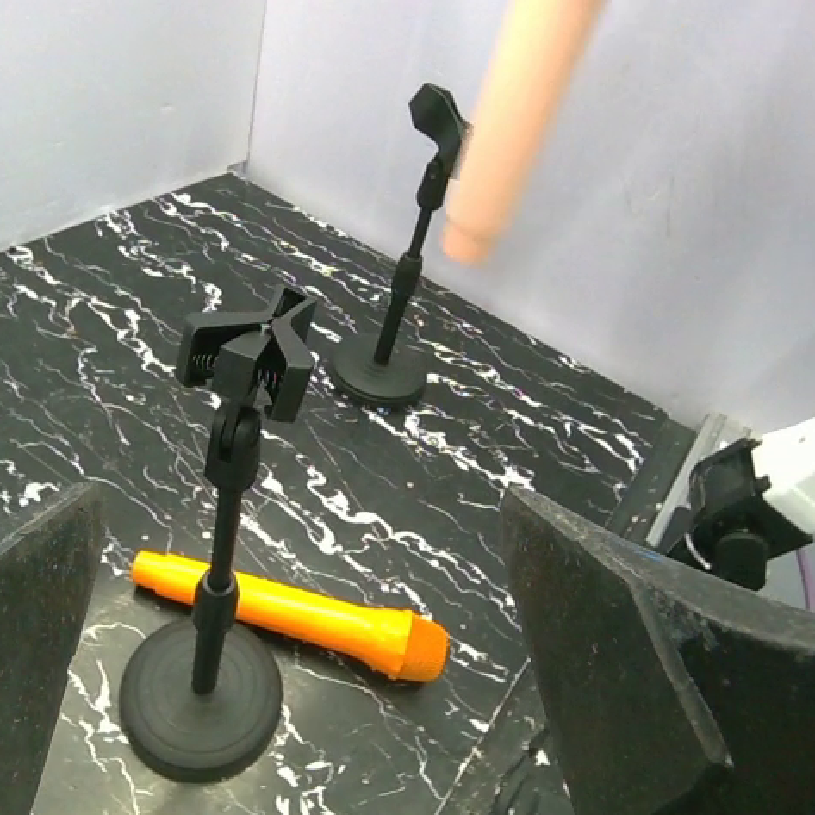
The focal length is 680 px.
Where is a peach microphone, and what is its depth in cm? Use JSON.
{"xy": [541, 38], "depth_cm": 26.5}
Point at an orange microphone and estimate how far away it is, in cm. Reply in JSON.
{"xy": [397, 641], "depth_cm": 46.5}
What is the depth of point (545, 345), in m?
0.839
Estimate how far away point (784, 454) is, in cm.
48.5
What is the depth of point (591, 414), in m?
0.758
